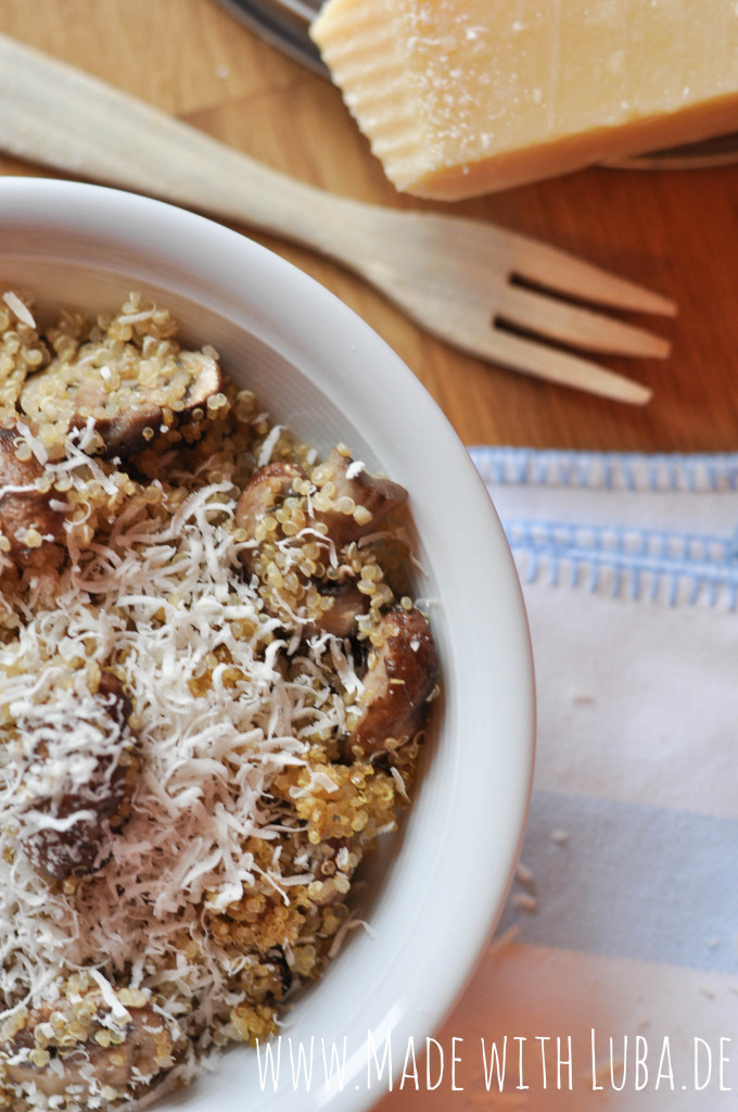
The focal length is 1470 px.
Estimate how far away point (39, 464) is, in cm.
22.9
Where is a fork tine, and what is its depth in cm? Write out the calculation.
Pixel: (549, 364)
Edge pixels: (443, 337), (649, 397)
Apparent size = √((649 - 443)² + (397 - 337)²) = 215 px
Physical size ≈ 4.3 cm
Depth = focal length · physical size / apparent size = 1470 · 4.3 / 215 = 29.4 cm
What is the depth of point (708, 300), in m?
0.302
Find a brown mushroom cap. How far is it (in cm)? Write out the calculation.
Pixel: (84, 798)
Edge pixels: (52, 876), (122, 685)
Apparent size = √((122 - 52)² + (876 - 685)²) = 203 px
Physical size ≈ 3.0 cm
Depth = focal length · physical size / apparent size = 1470 · 3.0 / 203 = 21.7 cm
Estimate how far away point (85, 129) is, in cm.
28.3
